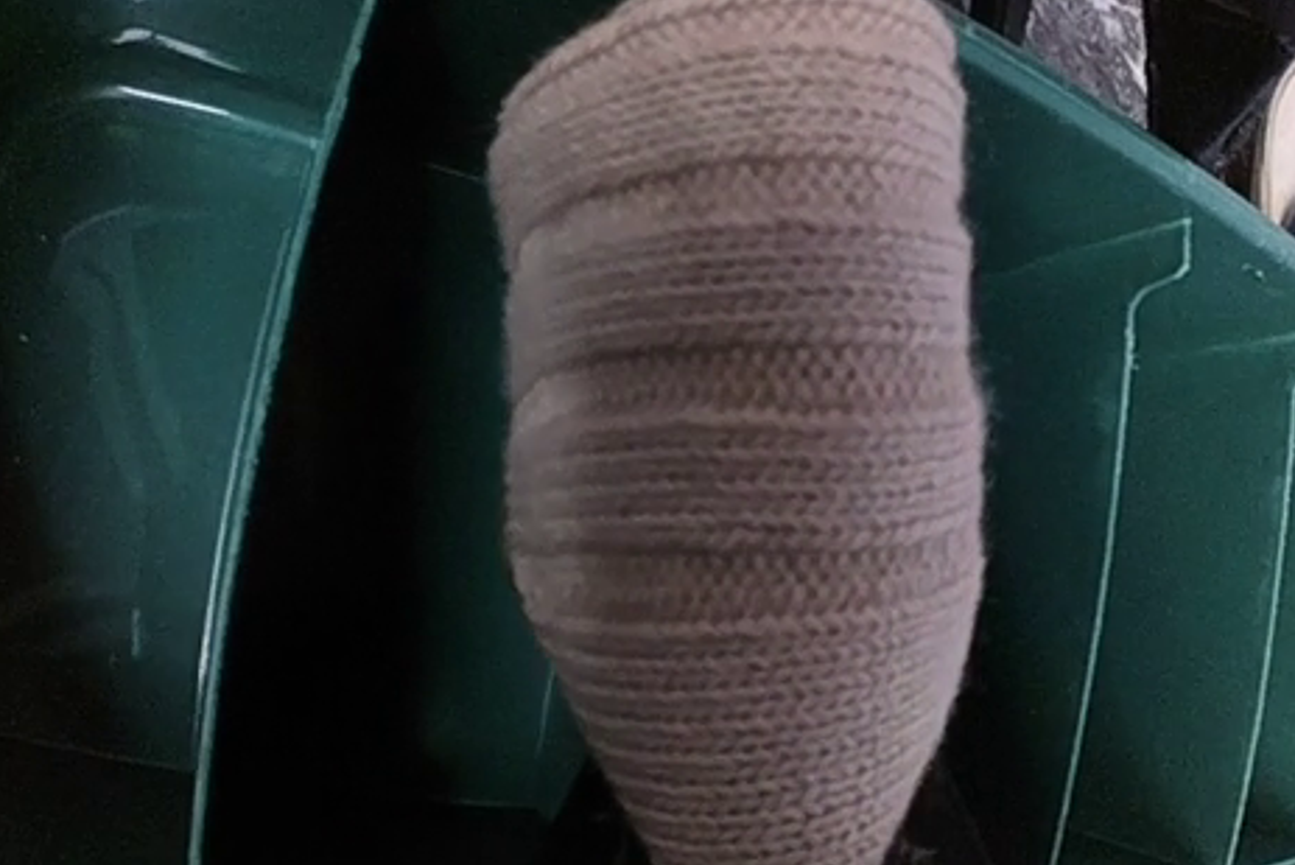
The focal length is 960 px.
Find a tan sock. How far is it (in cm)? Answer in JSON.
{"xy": [731, 166], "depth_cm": 6.1}
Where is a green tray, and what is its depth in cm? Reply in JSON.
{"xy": [152, 768], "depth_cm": 12.7}
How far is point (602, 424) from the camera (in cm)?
6.3
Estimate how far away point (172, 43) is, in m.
0.13
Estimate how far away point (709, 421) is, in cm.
6.1
